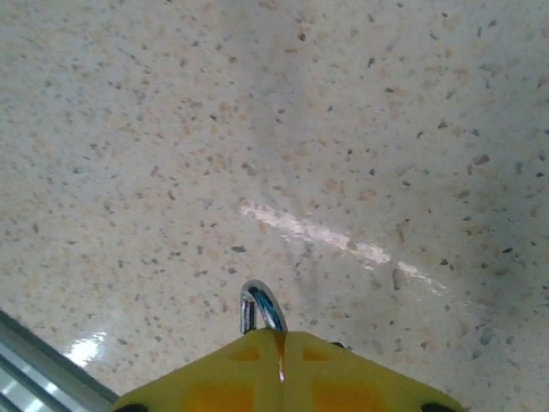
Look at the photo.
The surface at column 22, row 95 is at a depth of 20.3 centimetres.
As the crow flies, the surface at column 272, row 275 to the surface at column 22, row 95 is 14.8 centimetres.
Measured from the camera, the surface at column 272, row 275 sits behind the surface at column 522, row 0 by 5.3 centimetres.
The range from the camera to the surface at column 11, row 68 is 20.3 centimetres.
A string stretched from the surface at column 11, row 68 to the surface at column 476, row 398 would measure 22.7 centimetres.
